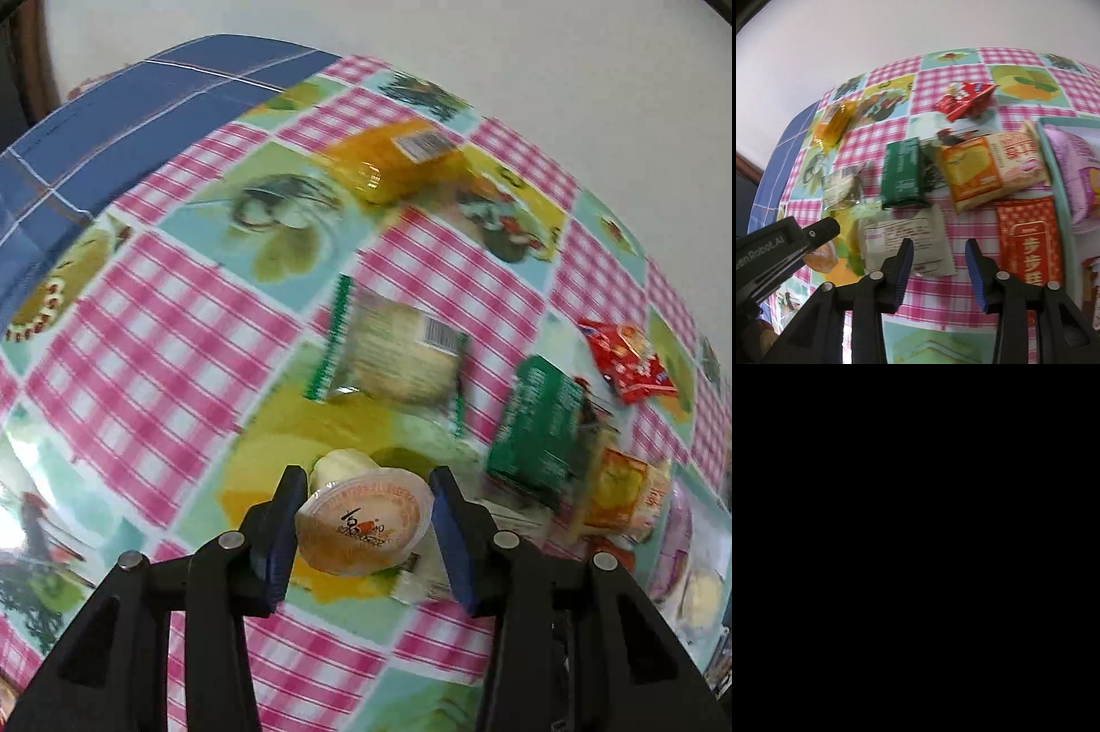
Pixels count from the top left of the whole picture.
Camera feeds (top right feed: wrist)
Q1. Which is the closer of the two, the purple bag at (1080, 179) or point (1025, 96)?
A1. The purple bag at (1080, 179) is the nearer one.

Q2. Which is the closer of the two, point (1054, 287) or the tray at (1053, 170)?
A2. Point (1054, 287) is the nearer one.

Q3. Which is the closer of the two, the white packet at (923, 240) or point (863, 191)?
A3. The white packet at (923, 240) is the nearer one.

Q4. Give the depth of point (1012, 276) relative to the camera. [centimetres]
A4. Estimated at 6.5 centimetres.

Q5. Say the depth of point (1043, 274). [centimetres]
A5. Roughly 9.2 centimetres from the viewpoint.

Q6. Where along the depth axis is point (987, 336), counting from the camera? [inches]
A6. It's about 3.6 inches away.

